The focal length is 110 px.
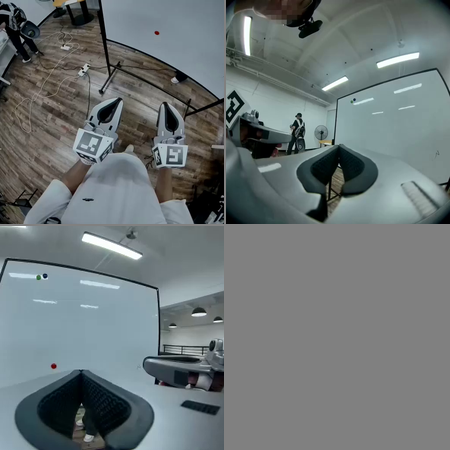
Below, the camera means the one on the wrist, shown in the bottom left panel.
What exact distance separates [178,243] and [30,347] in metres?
3.393

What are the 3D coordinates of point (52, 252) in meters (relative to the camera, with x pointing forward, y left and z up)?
(2.218, 1.506, 2.247)

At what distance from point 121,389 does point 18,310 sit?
0.678 meters

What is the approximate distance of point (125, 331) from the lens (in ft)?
2.608

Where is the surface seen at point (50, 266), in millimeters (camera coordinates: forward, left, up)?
(547, 370, 438)

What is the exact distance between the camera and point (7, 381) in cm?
47.6

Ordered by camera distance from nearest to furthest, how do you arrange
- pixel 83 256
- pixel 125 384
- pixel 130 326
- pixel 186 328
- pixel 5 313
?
1. pixel 125 384
2. pixel 5 313
3. pixel 130 326
4. pixel 83 256
5. pixel 186 328

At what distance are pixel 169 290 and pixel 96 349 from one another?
3.410m

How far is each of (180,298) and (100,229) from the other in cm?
265.9

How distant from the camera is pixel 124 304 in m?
0.786

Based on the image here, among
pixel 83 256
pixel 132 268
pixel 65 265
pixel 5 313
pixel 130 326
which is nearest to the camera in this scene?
pixel 5 313

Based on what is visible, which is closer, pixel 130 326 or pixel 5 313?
pixel 5 313

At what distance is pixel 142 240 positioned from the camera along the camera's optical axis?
6.635 feet

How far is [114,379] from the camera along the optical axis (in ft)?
0.321

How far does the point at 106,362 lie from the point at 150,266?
323.2cm

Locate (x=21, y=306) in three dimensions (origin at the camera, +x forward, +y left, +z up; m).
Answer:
(0.492, 0.497, 0.156)

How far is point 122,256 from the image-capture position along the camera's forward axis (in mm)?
2501

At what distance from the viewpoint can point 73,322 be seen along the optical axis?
63.3cm

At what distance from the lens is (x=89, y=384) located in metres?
0.101

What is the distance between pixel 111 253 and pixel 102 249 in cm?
26.2

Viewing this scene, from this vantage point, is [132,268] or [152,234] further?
[132,268]

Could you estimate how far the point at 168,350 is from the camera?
15.082 feet

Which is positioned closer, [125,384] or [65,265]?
[125,384]
